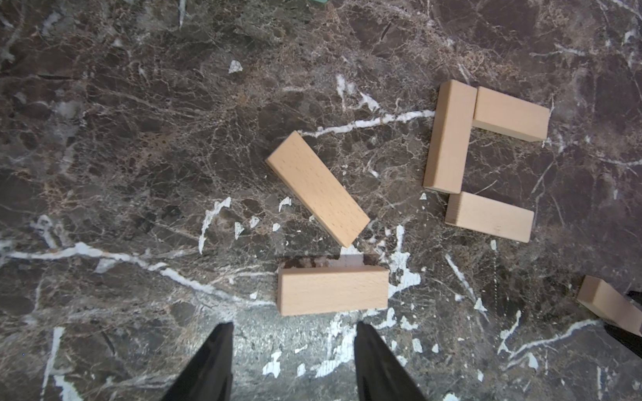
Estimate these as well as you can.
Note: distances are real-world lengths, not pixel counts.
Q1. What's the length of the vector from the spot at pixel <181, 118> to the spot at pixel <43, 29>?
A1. It comes to 92 millimeters.

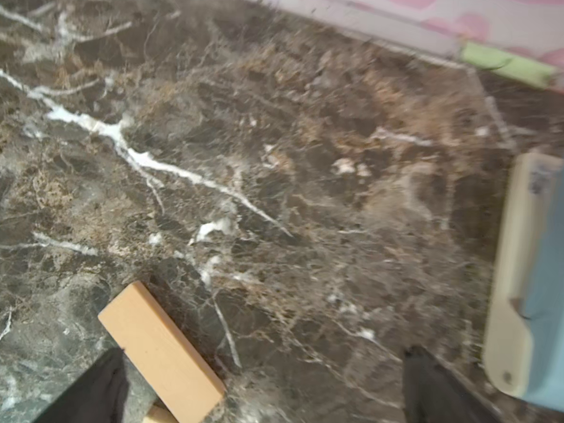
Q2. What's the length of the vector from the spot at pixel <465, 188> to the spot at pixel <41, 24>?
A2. It comes to 343 millimeters.

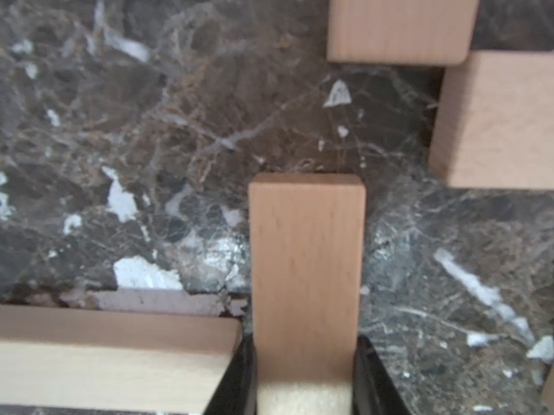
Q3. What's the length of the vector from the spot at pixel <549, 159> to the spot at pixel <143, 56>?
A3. It comes to 104 millimeters.

